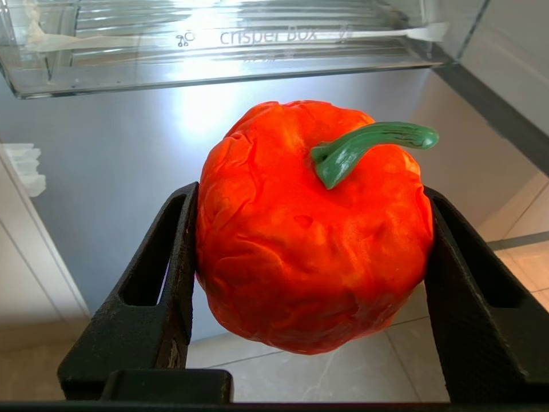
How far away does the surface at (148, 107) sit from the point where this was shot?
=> Approximately 49 centimeters.
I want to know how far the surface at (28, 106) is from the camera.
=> About 45 centimeters.
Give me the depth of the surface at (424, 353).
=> Depth: 105 centimeters.
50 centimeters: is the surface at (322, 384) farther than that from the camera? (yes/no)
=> yes
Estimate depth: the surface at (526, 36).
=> The surface at (526, 36) sits about 33 centimeters away.
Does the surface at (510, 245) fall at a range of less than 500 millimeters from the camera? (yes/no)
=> no
